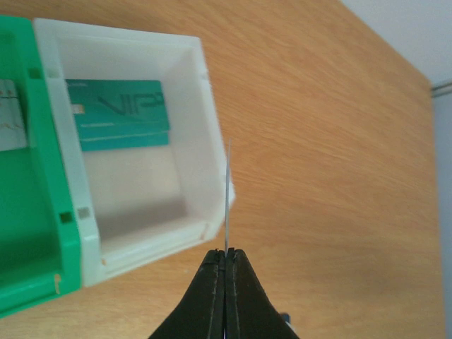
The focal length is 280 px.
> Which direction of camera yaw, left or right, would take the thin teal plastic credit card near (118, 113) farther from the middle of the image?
right
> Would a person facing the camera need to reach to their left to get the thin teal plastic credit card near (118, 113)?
no
